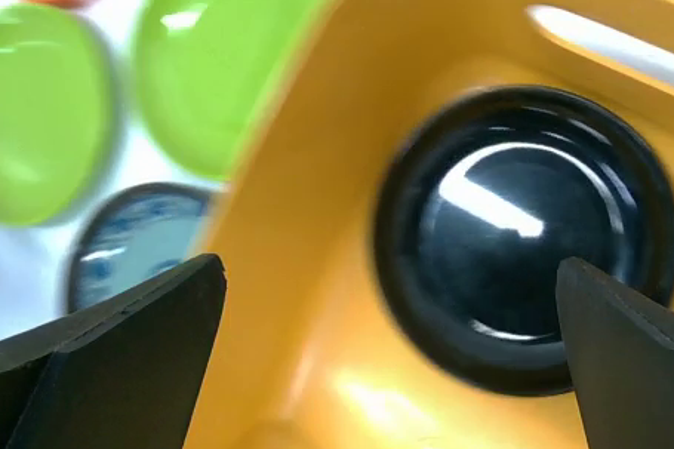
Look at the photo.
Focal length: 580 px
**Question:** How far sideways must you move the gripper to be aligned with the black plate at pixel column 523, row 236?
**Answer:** right by 61 millimetres

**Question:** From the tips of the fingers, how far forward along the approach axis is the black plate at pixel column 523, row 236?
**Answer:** 87 millimetres

